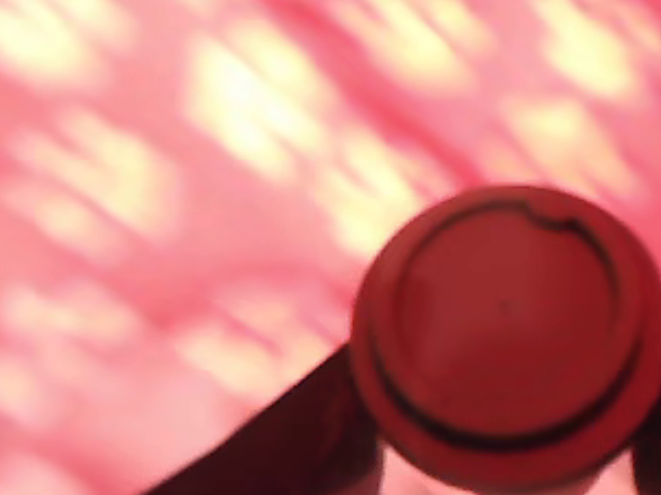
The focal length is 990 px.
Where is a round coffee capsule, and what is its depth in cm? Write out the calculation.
Position in the image: (511, 331)
Endpoints: (439, 481), (581, 197)
Apparent span = √((581 − 439)² + (481 − 197)²) = 318 px
True span ≈ 3.1 cm
Depth = focal length × true span ÷ apparent span = 990 × 3.1 ÷ 318 = 9.7 cm
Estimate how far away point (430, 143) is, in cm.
23.0
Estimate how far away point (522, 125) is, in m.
0.238
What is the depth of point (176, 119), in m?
0.237
